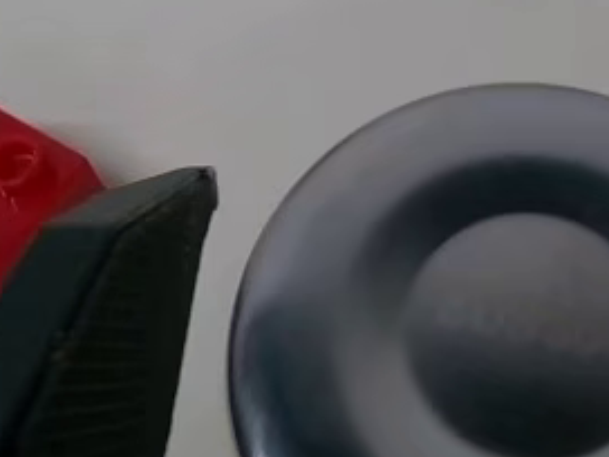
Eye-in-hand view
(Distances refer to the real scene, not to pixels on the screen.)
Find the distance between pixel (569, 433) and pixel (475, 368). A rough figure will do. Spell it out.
one centimetre
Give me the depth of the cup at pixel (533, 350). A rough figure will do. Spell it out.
seven centimetres
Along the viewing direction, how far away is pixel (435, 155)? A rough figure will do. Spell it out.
eight centimetres
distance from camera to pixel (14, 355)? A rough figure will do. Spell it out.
seven centimetres
